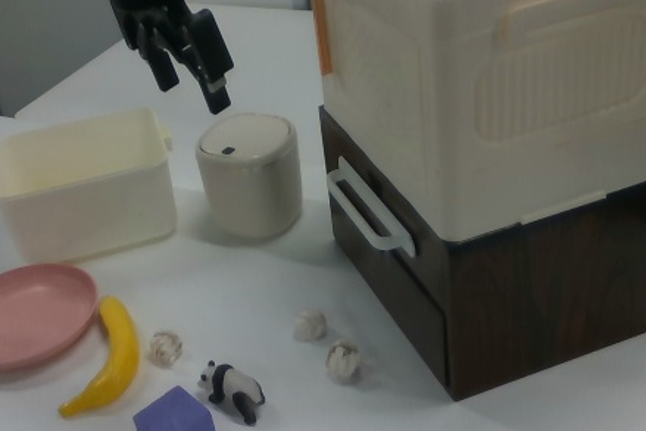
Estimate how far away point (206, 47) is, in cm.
78.2
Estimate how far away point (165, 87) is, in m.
0.905
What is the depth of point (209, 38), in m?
0.782
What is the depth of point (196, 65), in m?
0.808
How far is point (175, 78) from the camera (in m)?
0.909
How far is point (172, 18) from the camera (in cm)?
79.0
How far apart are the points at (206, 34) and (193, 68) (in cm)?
4.2
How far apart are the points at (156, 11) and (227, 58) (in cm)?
7.7
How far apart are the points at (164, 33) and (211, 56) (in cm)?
4.7
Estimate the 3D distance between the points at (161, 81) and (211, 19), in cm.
14.0
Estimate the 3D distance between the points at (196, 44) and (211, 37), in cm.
1.5
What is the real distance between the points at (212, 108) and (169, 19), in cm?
9.2
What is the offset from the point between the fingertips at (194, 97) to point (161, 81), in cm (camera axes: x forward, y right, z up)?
2.1, -3.6, 1.9
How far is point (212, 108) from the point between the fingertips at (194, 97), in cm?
5.1
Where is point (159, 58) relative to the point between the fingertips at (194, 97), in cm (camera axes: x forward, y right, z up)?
1.1, -3.6, 4.1
